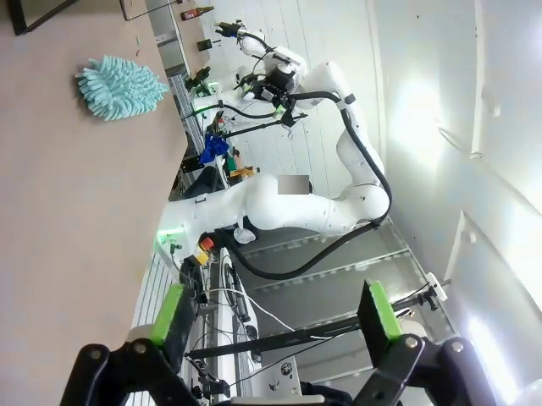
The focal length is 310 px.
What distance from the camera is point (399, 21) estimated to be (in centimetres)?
269.7

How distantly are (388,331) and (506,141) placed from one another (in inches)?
93.44

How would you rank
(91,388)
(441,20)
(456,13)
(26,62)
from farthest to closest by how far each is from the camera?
(441,20) → (456,13) → (26,62) → (91,388)

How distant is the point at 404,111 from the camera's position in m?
3.23

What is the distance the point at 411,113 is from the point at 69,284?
3522mm

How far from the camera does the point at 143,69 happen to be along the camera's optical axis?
21.35 inches

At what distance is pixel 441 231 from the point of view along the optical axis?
294.9cm

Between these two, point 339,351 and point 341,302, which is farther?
point 341,302

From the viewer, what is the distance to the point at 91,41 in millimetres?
415

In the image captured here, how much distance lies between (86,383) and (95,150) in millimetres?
417

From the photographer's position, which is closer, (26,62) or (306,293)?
(26,62)

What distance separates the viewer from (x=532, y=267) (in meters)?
1.61

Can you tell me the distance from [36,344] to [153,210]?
0.39 metres

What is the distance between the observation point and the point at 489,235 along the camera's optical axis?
2130 mm

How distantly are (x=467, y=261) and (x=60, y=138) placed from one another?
318.3 centimetres

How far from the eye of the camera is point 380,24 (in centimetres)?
313.5

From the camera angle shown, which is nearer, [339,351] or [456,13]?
[456,13]

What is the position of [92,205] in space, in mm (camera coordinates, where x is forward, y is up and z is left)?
(377, 3, 247)

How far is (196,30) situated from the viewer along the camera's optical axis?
2.05 metres

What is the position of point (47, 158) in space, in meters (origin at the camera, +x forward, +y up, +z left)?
(0.292, 0.058, 0.265)

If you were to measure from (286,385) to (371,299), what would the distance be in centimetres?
109.5

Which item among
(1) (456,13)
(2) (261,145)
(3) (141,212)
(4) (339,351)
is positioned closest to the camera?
(3) (141,212)

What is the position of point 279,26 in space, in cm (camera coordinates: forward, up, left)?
(313.1, 209.6, -10.4)
